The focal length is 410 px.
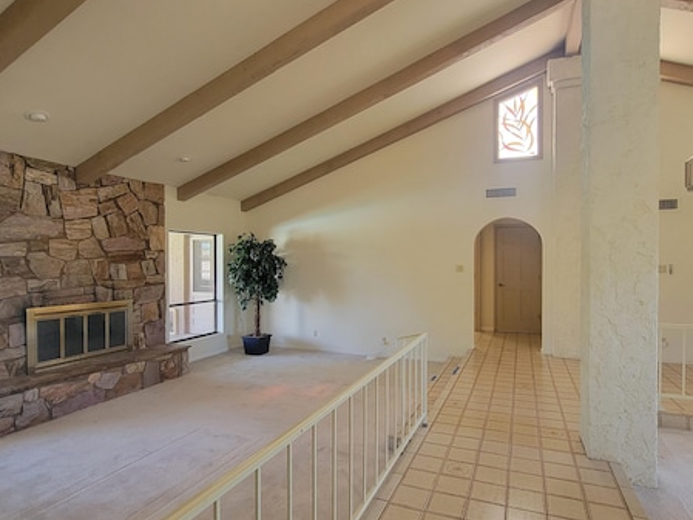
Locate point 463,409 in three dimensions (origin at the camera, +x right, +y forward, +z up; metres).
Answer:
(1.00, 3.48, -1.27)

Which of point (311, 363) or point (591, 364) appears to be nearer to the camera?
point (591, 364)

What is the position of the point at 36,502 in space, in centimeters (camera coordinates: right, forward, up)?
(-203, 277, -159)

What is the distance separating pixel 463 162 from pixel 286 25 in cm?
359

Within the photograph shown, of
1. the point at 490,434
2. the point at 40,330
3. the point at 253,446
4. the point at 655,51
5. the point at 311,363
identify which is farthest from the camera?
the point at 311,363

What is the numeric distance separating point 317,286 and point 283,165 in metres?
2.11

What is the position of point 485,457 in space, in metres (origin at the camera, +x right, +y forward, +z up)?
(0.90, 2.65, -1.28)

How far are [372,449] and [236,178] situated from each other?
4458 millimetres

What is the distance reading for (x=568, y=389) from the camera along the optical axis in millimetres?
3949

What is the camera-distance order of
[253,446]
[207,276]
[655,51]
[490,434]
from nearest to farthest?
[655,51] → [490,434] → [253,446] → [207,276]

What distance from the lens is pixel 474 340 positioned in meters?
6.26

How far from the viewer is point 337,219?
6.99 meters

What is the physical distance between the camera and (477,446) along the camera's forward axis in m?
2.80

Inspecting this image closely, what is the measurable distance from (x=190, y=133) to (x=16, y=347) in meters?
2.83

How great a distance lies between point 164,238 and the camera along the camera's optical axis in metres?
5.97

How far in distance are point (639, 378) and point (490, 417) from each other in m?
1.18

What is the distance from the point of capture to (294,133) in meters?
5.23

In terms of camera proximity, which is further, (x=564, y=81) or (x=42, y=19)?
(x=564, y=81)

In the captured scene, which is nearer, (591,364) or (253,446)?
(591,364)

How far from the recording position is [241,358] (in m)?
6.66

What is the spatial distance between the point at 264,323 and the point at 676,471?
244 inches

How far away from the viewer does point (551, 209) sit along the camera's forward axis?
5.57 m

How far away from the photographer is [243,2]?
305 cm
